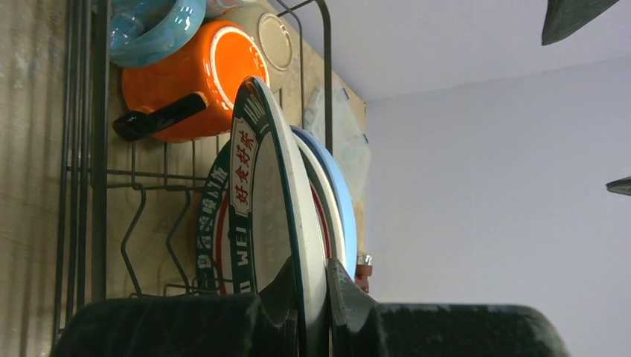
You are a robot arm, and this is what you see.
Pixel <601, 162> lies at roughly 23 inches from the camera.
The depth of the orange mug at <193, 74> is 9 inches.
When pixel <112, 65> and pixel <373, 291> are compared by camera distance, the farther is pixel <112, 65>.
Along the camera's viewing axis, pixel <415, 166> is 29 inches out.
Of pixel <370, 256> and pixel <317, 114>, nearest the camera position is pixel <317, 114>.
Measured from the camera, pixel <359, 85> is 30 inches away.
